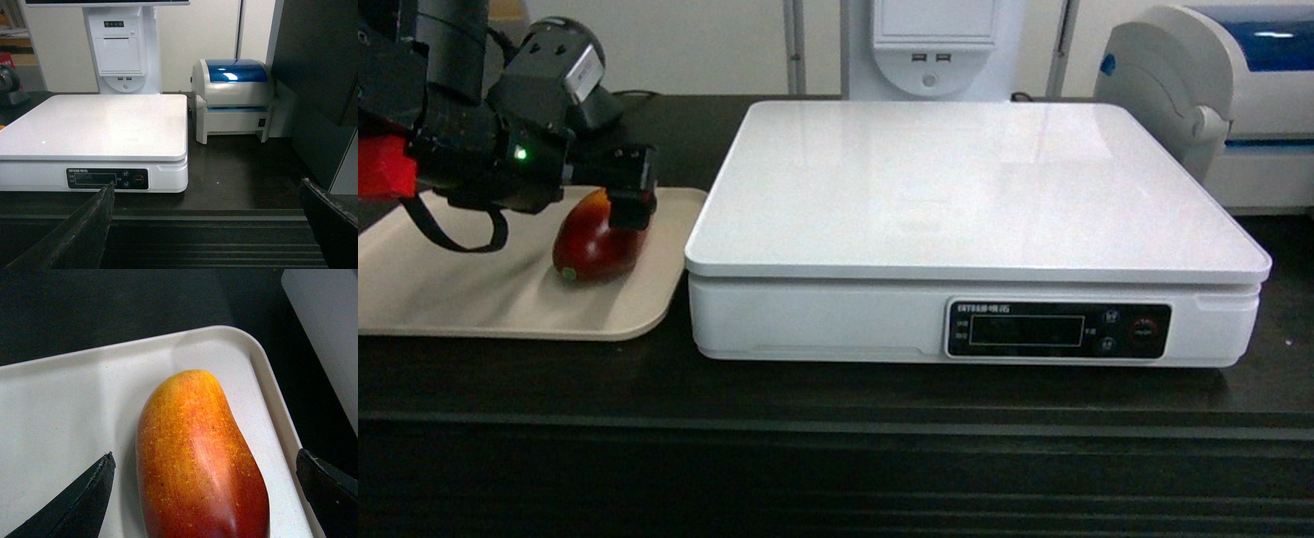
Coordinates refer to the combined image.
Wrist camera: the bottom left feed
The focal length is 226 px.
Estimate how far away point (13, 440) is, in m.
0.16
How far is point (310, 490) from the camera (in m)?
0.09
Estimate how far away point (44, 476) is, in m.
0.15
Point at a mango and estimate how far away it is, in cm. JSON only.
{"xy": [201, 454], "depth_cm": 9.7}
